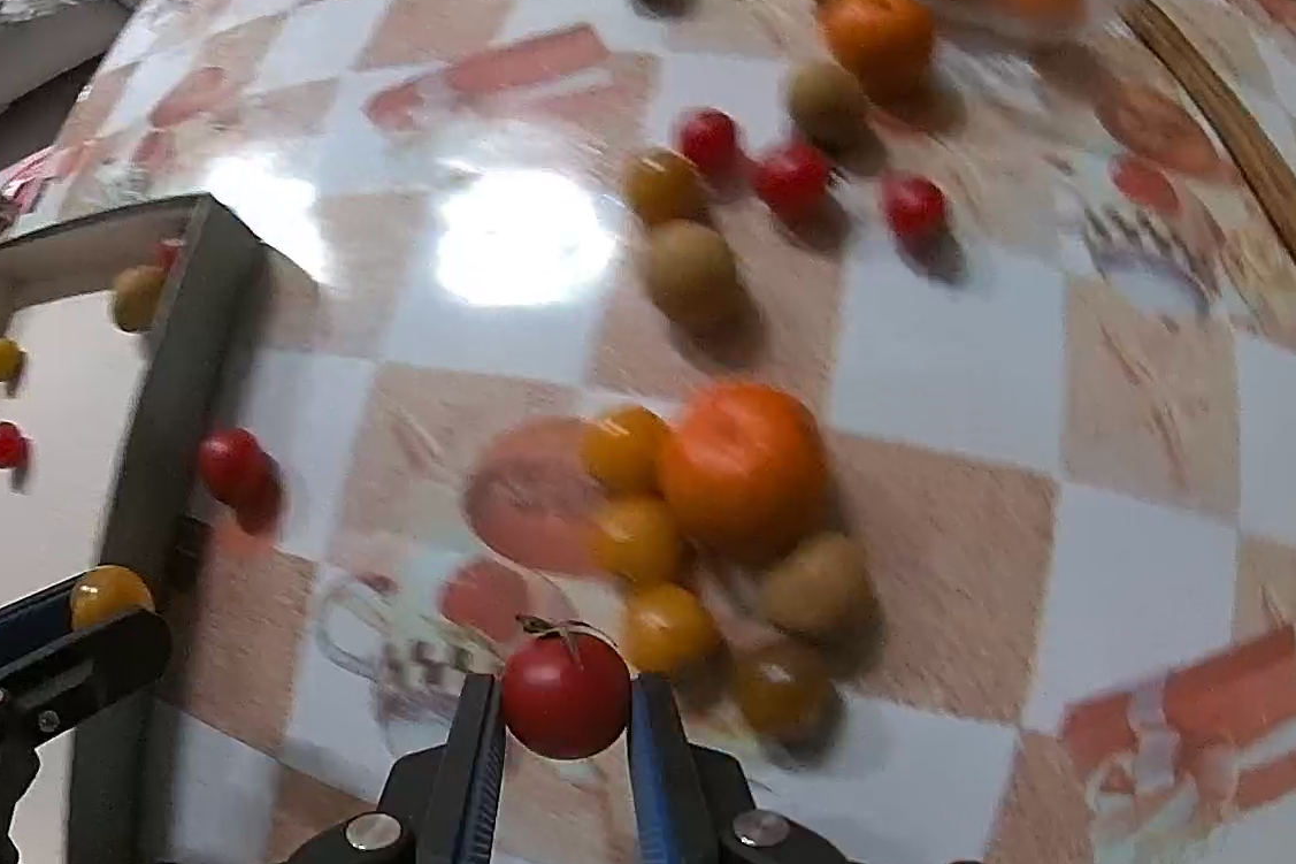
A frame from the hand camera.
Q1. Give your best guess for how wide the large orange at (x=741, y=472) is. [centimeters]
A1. 3.7 centimeters

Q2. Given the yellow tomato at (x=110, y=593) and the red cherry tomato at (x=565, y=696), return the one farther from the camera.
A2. The yellow tomato

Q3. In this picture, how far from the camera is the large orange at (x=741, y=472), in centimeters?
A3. 14.3 centimeters

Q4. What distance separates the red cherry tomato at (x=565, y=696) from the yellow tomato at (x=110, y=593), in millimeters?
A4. 114 millimeters

